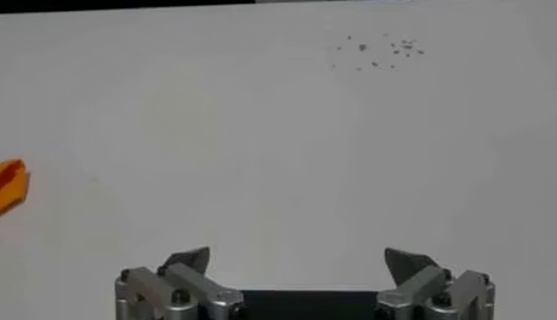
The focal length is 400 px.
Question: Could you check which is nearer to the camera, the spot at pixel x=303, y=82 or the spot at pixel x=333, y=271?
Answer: spot at pixel x=333, y=271

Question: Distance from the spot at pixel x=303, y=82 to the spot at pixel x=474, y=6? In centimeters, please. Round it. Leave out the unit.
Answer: 30

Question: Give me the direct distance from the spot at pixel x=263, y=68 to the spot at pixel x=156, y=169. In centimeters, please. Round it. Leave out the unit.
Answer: 19

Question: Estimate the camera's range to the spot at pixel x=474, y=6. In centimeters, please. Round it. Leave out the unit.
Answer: 56

